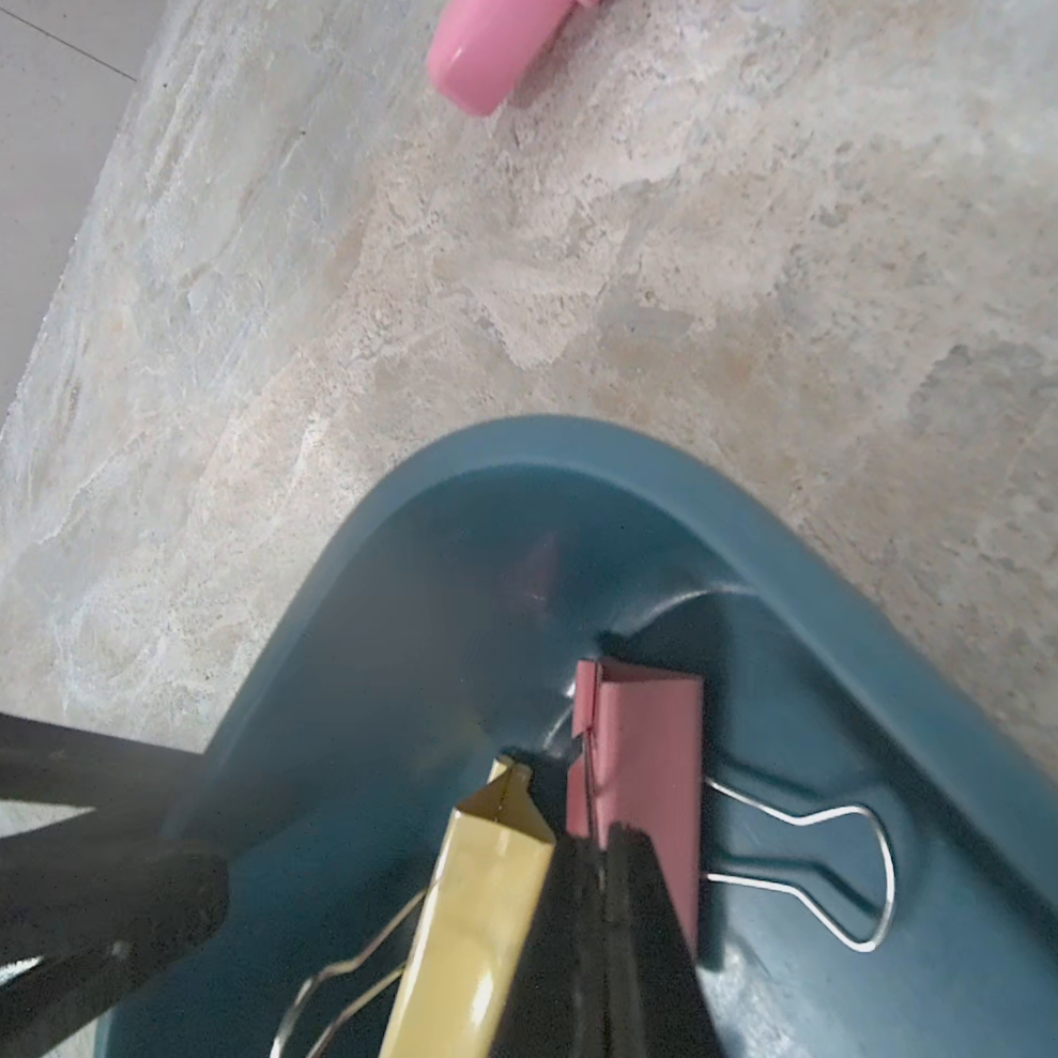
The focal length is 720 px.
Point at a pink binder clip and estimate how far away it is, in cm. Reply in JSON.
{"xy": [632, 703], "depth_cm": 12.0}
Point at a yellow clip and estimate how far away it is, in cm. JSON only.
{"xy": [496, 841], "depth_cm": 13.0}
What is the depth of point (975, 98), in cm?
12.2
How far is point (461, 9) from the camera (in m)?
0.17
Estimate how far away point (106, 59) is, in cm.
42.3
